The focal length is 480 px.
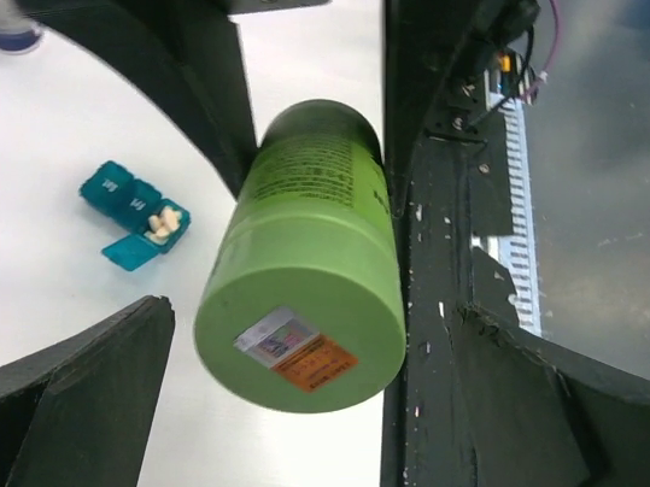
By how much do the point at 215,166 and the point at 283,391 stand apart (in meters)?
0.08

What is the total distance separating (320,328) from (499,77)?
51.5cm

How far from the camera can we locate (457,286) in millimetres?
434

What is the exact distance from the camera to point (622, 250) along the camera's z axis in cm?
48.1

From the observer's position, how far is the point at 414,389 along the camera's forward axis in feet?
1.29

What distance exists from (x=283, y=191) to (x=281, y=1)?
0.267ft

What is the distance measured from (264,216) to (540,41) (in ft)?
1.91

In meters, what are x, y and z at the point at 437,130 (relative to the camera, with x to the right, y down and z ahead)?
(0.114, -0.115, 0.485)

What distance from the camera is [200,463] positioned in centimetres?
34.3

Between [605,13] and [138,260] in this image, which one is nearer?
[138,260]

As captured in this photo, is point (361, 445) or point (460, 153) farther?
point (460, 153)

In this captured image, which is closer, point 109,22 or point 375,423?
point 109,22

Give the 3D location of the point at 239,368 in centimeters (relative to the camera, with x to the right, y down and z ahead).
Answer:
(-2.0, 3.0, 11.2)

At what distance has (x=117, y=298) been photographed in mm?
375

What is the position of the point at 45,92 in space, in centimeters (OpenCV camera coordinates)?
(-25.5, -13.8, 42.7)

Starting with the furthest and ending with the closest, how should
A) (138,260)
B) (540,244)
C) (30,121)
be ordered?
(540,244)
(30,121)
(138,260)

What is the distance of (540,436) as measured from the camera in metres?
0.09

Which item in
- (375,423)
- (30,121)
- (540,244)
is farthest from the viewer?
(540,244)

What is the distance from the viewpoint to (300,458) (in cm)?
35.7

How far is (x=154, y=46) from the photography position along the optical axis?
4.52 inches

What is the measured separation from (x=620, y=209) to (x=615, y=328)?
0.13 m

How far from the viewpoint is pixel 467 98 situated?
0.51 m
